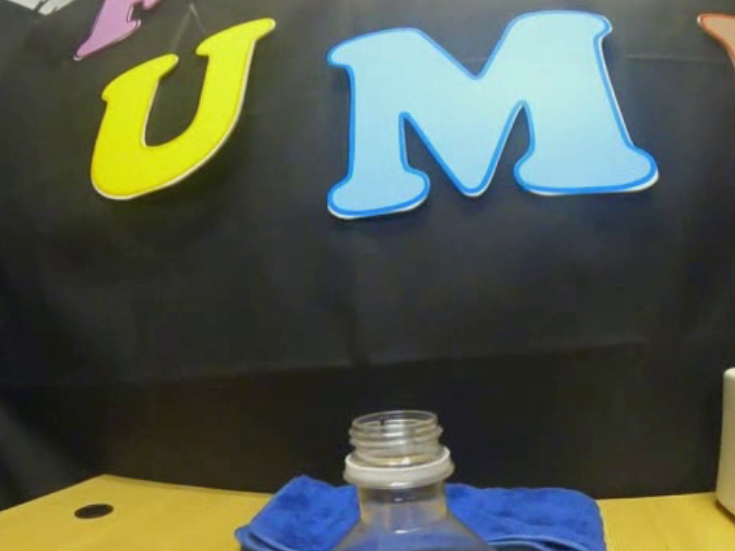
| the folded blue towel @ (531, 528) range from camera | 12.1 inches. |
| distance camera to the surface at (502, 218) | 18.9 inches. |
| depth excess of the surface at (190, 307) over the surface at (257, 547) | 9.4 inches. |
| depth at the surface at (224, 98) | 23.4 inches. |
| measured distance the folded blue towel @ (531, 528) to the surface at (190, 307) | 18.5 inches. |
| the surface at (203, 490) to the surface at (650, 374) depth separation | 6.1 inches. |
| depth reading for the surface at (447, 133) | 20.2 inches. |
